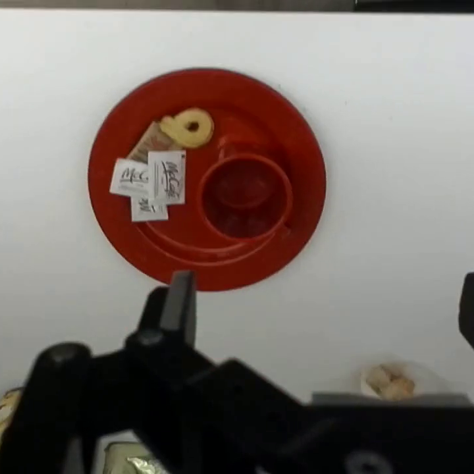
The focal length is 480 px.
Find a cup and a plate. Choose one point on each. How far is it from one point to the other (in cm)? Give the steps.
Cup: at (246, 197), depth: about 52.9 cm
Plate: at (296, 251), depth: about 54.2 cm
Offset across the image: about 8.2 cm
Depth offset = 54.2 - 52.9 = 1.3 cm
Straight-line distance = sqrt(offset across the image^2 + depth offset^2) = sqrt(8.2^2 + 1.3^2) = 8.3 cm
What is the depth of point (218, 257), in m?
0.56
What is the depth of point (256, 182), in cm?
52.0
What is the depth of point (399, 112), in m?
0.50
